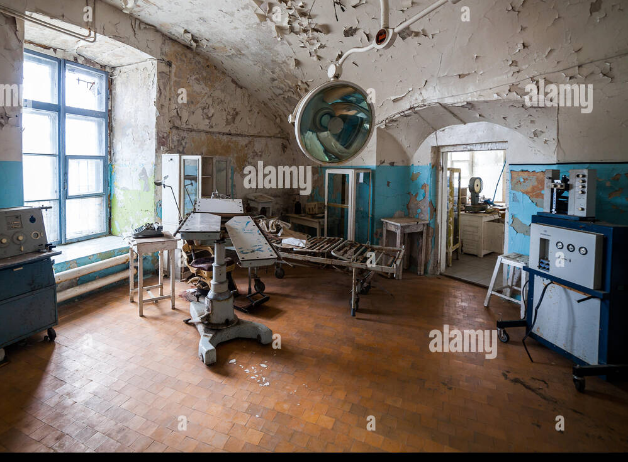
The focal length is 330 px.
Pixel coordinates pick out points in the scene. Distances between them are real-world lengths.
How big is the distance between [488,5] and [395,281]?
13.1ft

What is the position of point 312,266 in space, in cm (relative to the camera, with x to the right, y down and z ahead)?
(-7, 66, 652)

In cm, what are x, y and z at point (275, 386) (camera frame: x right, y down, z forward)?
(-35, 132, 294)

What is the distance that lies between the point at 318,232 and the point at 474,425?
4582 millimetres

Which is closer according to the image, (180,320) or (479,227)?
(180,320)

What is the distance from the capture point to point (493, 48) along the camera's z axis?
3.90 metres

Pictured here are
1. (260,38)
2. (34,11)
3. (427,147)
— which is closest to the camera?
(34,11)

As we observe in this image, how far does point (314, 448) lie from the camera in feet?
7.70

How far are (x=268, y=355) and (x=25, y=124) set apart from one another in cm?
457

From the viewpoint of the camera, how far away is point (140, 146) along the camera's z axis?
17.1 feet

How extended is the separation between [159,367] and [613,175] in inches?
195

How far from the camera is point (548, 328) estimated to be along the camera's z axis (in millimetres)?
3774

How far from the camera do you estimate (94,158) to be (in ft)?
17.1

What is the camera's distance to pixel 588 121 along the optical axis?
3.88m

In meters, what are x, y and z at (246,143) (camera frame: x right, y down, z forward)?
(-1.46, -1.87, 6.86)

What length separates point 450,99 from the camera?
4595mm

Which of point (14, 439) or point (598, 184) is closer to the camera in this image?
point (14, 439)

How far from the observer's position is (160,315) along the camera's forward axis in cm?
414

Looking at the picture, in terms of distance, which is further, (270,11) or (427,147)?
(427,147)

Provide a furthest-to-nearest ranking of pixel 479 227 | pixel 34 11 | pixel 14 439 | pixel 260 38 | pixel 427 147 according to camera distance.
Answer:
pixel 479 227 > pixel 427 147 > pixel 260 38 > pixel 34 11 > pixel 14 439

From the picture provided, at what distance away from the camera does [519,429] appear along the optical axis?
2.70 m

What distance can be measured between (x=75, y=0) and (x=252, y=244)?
3.94m
